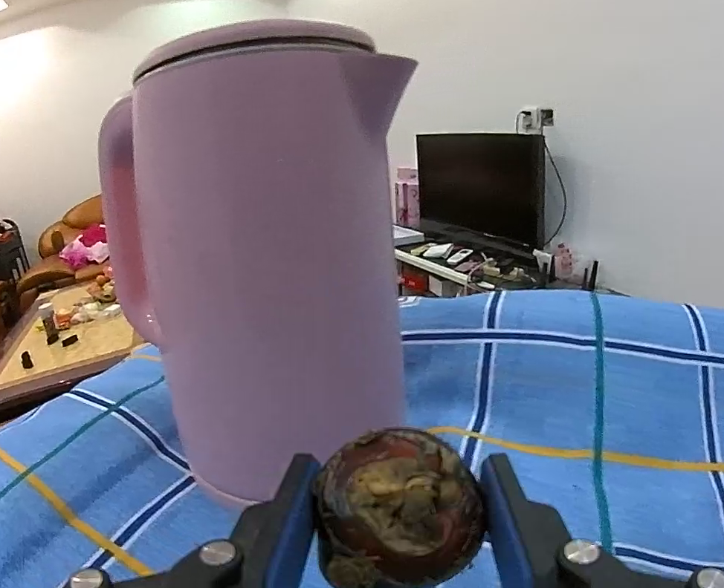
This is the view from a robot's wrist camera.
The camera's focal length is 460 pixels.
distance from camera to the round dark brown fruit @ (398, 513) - 90 millimetres
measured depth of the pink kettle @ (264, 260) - 179 millimetres
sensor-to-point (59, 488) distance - 197 millimetres
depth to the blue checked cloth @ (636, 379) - 250 millimetres
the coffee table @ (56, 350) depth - 1297 millimetres
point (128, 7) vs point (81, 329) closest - point (81, 329)
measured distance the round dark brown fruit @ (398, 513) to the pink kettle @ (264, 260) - 117 millimetres
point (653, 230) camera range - 1283 millimetres
